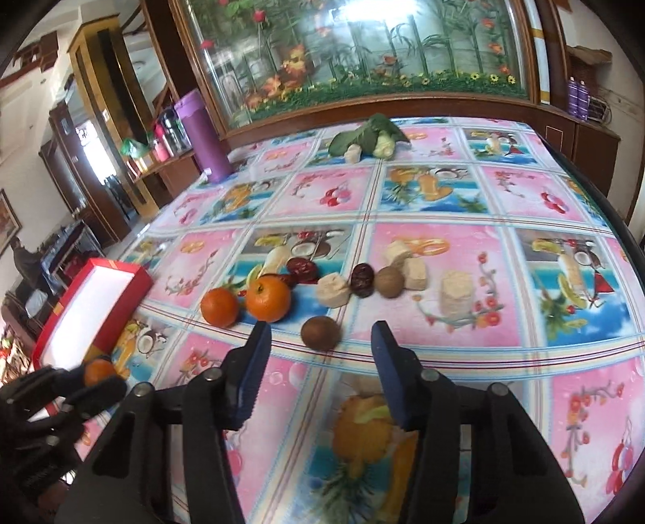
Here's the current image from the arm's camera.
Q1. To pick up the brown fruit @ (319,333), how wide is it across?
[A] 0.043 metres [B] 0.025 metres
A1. [B] 0.025 metres

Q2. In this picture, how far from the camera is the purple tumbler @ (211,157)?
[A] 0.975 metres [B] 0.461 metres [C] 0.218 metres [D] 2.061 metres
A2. [B] 0.461 metres

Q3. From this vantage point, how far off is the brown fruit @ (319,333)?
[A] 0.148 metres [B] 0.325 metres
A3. [A] 0.148 metres

